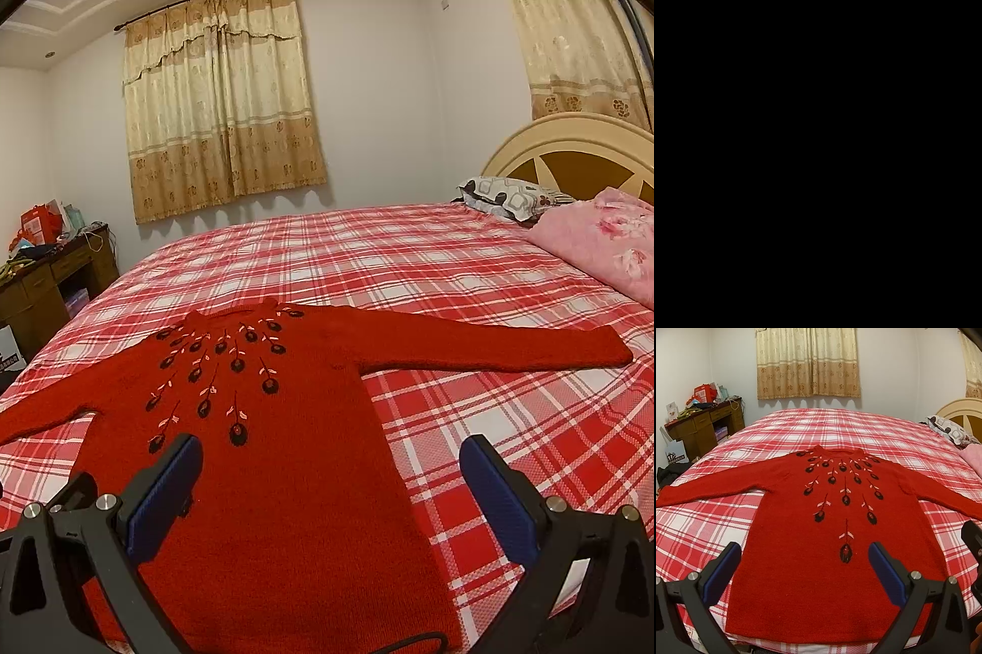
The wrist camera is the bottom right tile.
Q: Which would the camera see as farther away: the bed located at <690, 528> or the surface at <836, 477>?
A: The surface at <836, 477>.
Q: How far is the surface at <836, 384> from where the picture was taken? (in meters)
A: 1.88 m.
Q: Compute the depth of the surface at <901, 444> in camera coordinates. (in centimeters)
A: 67 cm.
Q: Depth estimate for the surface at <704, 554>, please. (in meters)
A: 0.21 m.
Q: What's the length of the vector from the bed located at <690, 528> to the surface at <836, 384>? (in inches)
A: 95 in.
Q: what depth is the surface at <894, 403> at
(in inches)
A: 78 in.
